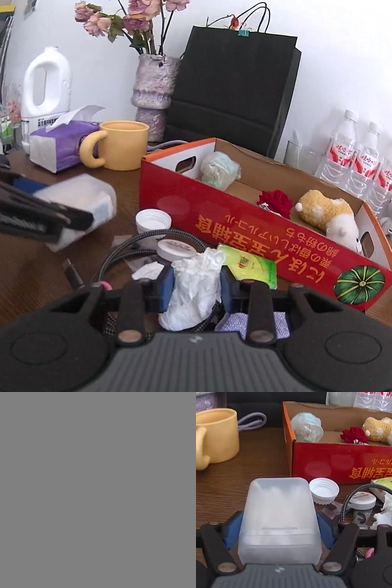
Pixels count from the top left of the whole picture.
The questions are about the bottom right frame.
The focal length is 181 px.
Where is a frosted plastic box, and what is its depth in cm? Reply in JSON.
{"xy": [278, 521], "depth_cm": 12.5}
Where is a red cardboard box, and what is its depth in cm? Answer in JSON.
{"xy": [353, 463], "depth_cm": 24.3}
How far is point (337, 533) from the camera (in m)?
0.096
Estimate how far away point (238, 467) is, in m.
0.302
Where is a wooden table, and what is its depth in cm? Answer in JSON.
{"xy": [209, 490], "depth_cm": 24.7}
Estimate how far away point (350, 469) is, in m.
0.250
